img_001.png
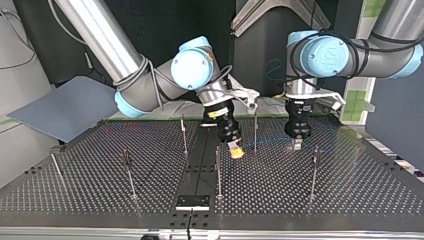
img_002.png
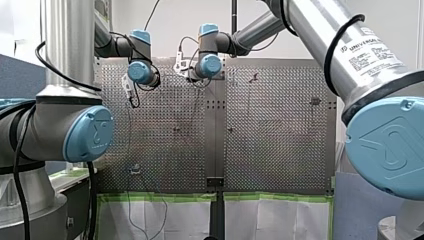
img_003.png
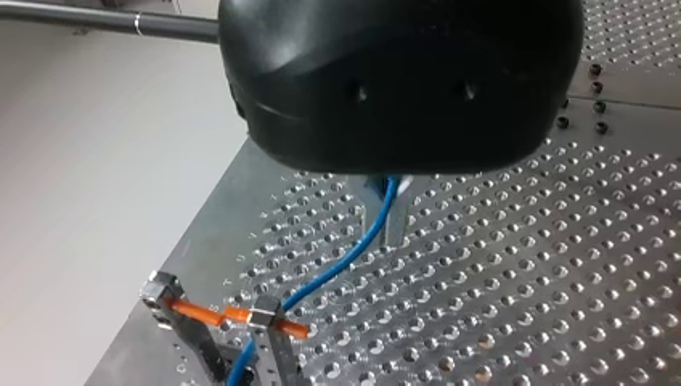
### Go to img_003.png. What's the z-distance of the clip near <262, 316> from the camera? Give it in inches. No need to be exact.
4 in

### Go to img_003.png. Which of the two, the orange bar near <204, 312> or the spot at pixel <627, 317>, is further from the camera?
the spot at pixel <627, 317>

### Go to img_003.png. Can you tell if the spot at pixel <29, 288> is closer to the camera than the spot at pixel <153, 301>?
no

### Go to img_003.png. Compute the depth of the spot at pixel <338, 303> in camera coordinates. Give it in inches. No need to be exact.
12 in

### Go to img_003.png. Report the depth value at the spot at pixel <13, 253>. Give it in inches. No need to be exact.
50 in

